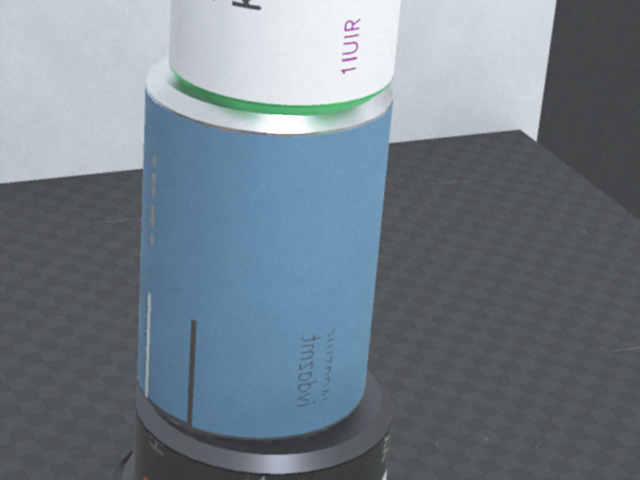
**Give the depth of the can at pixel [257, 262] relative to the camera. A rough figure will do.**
19 in

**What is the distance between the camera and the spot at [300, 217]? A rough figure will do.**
19 in

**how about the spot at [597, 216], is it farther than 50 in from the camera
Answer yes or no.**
No

